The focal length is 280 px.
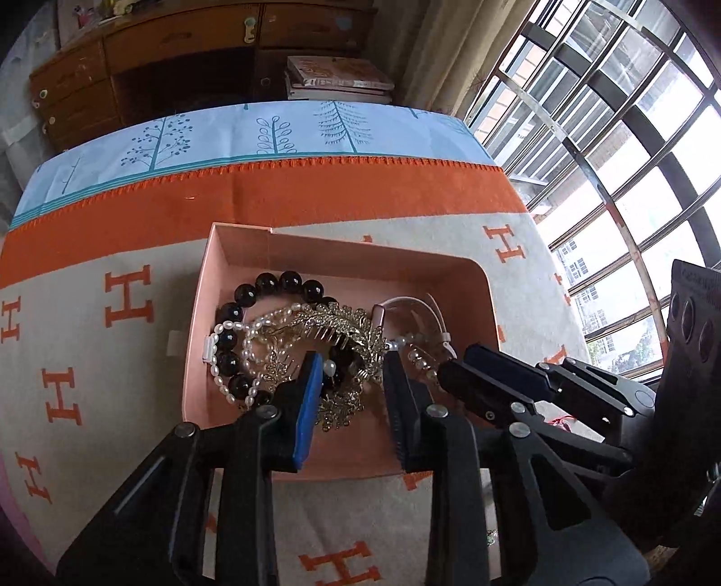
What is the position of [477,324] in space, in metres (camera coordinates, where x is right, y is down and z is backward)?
(0.084, 0.028, -0.174)

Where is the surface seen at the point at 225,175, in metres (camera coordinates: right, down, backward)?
(-0.111, -0.094, -0.211)

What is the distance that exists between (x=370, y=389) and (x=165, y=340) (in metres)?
0.137

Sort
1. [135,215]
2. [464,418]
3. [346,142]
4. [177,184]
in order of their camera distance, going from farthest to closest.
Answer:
[346,142] → [177,184] → [135,215] → [464,418]

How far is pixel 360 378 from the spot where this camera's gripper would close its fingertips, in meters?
0.021

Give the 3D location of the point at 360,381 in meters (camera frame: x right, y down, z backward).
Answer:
(0.004, 0.053, -0.142)

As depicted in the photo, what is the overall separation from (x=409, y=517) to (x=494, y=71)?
898 mm

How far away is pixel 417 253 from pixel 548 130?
2.024ft

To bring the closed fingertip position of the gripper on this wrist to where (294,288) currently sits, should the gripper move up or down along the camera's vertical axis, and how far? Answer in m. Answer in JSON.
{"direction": "up", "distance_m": 0.032}

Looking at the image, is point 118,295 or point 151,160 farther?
point 151,160

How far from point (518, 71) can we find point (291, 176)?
74.3 cm

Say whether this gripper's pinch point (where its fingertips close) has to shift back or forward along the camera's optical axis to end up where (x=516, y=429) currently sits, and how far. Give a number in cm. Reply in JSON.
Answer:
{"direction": "back", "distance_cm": 6.7}

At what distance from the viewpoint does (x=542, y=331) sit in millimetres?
228

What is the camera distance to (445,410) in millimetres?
76

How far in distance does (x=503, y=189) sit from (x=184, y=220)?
353 millimetres

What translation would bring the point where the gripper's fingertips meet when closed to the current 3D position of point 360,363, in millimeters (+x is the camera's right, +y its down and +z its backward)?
(4, 9, -16)

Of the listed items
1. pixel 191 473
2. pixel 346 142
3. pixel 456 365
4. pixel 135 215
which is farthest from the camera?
pixel 346 142

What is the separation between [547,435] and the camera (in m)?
0.063

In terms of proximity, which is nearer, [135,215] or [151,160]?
[135,215]

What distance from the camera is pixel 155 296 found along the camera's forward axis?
0.157m

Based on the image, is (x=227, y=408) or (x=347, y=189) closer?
(x=227, y=408)

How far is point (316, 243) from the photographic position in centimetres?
15.6

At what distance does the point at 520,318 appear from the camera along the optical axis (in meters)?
0.226

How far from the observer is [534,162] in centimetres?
118.8

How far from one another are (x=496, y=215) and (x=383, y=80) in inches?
21.09

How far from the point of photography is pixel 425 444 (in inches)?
2.68

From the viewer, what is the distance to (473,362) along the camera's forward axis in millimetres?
142
